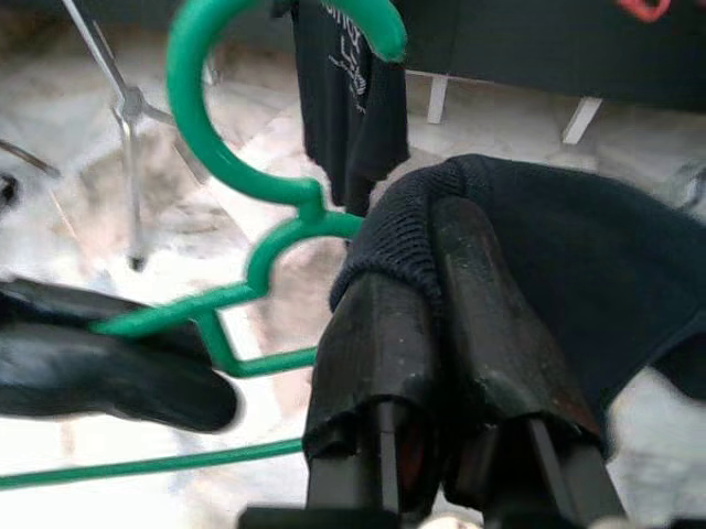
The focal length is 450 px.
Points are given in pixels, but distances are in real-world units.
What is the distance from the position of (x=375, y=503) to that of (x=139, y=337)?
4.27 inches

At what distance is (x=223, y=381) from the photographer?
149mm

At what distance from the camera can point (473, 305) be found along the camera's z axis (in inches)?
2.40

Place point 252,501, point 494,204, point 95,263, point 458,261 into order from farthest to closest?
1. point 95,263
2. point 252,501
3. point 494,204
4. point 458,261

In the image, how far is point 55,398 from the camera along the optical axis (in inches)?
5.11

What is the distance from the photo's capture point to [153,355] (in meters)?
0.139

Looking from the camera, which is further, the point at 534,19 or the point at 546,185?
the point at 534,19

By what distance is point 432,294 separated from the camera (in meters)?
0.065

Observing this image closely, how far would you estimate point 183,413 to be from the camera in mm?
140

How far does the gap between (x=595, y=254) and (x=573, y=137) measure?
1.275 m

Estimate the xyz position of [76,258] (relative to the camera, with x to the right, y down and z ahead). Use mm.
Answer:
(-661, -1, 1068)

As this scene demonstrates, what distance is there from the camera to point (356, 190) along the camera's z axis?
74.9cm

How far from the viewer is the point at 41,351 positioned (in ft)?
0.425

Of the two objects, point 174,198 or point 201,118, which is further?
point 174,198

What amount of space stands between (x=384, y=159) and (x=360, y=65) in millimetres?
133

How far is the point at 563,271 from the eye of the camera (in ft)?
0.379

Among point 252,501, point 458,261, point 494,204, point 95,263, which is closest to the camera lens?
point 458,261

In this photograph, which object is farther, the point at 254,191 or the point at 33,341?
the point at 33,341

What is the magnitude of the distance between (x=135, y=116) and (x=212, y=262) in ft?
1.167

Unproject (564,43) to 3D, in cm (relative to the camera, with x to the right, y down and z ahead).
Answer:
(43.7, -44.7, 92.6)

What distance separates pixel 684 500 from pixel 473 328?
1048 millimetres

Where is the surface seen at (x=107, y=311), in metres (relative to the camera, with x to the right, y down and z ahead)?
(-0.083, 0.018, 0.150)

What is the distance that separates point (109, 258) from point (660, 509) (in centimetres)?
124.8
